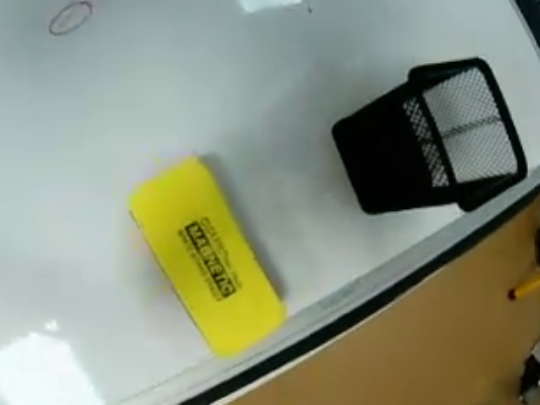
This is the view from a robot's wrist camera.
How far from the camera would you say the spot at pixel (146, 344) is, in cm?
20.8 cm
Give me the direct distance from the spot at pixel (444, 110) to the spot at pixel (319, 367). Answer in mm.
1015 mm
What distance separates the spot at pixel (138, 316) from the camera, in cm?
20.9 cm
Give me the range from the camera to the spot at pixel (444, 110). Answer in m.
0.232 m
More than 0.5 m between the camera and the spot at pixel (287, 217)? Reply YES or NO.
NO
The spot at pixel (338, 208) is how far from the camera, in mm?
259 mm
